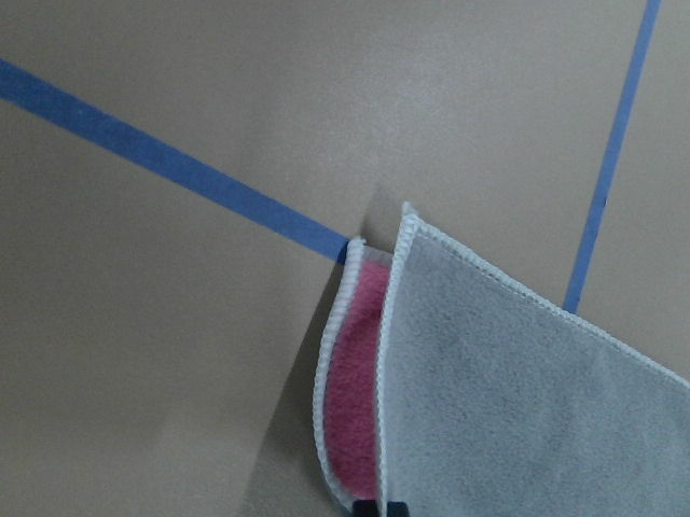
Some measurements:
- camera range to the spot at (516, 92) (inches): 9.0
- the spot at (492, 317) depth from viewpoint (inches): 8.5
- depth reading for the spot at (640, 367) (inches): 10.5
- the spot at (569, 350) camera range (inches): 9.4
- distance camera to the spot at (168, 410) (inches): 6.4
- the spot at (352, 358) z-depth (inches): 7.3
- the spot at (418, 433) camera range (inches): 7.8
